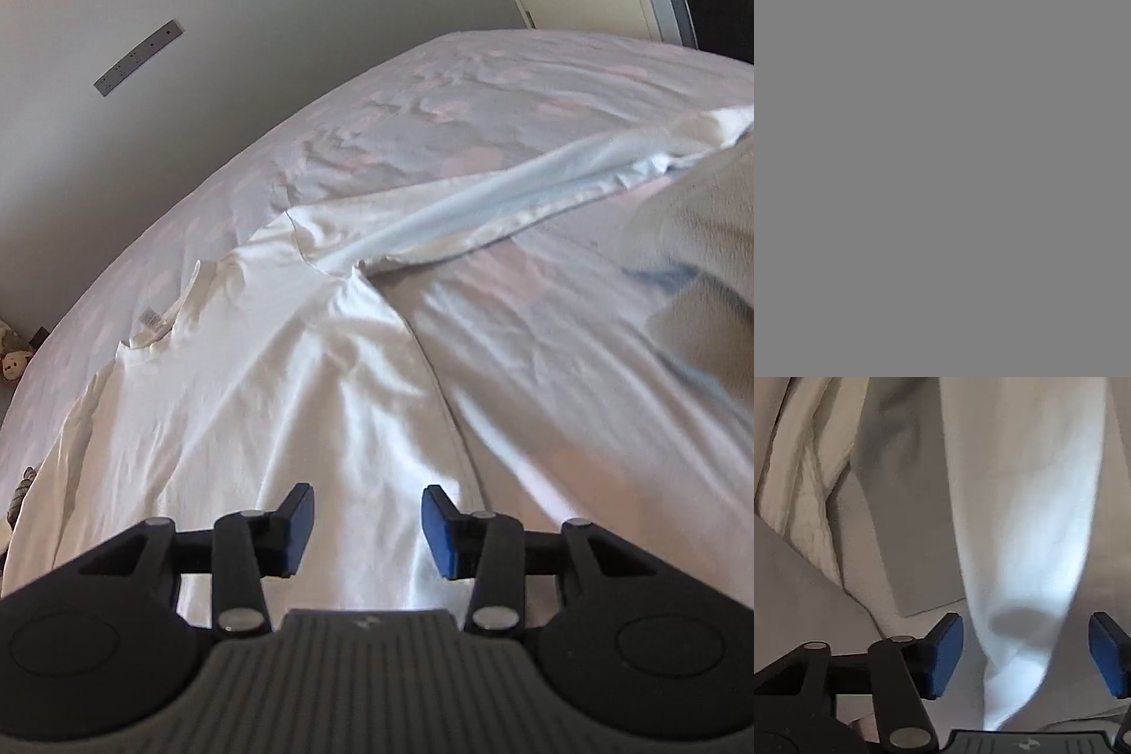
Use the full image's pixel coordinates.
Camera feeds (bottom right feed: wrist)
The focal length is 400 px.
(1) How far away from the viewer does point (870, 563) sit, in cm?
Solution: 19.3 centimeters
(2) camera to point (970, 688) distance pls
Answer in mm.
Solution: 189 millimeters
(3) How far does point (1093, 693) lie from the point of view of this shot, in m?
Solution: 0.172 meters
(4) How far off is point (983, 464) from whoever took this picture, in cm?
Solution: 15.1 centimeters
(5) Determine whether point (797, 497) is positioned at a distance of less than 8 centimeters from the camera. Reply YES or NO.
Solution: NO
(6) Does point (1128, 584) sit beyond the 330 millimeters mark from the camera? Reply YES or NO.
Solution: NO
